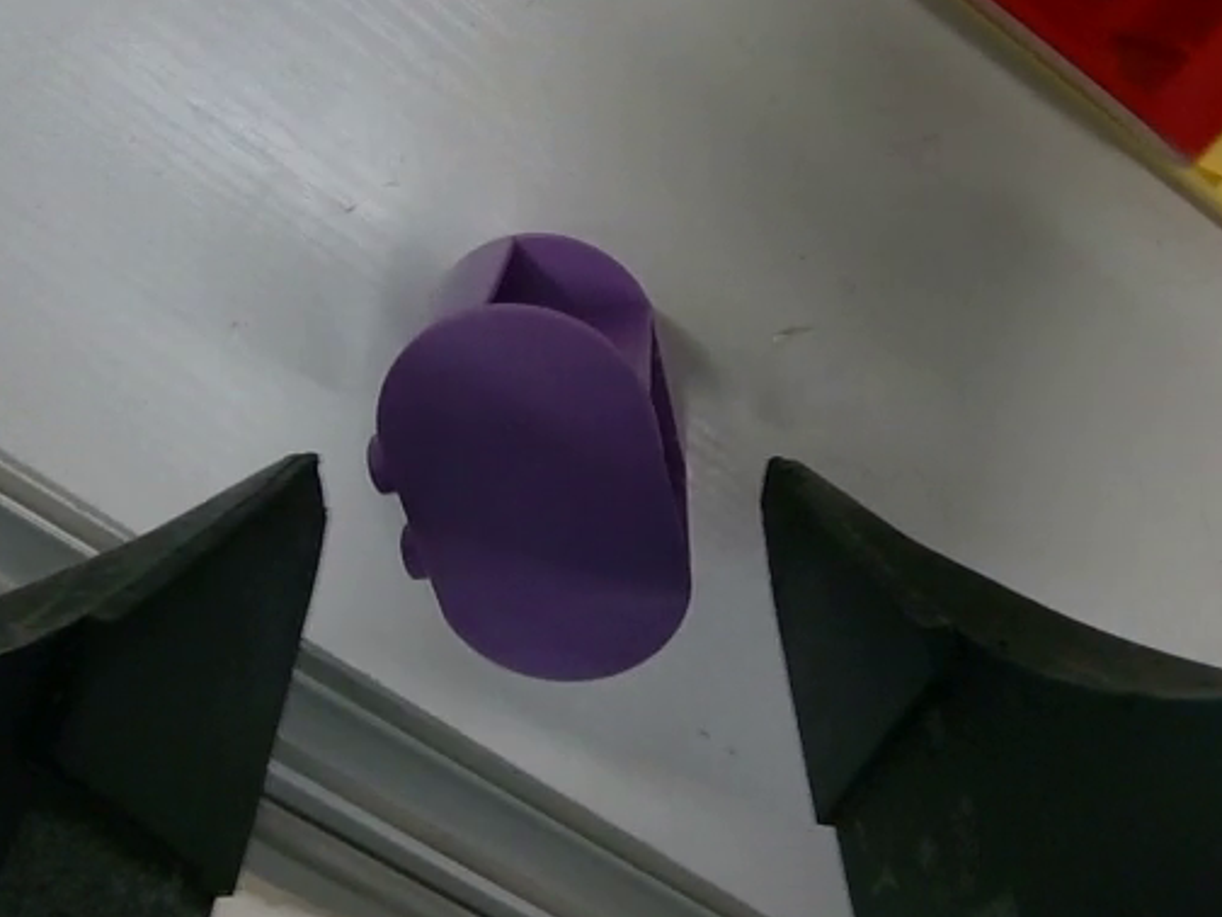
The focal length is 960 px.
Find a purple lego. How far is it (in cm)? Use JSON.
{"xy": [524, 445], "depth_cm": 12.8}
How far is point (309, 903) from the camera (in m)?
0.221
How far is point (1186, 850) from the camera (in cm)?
5.1
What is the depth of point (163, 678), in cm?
9.4
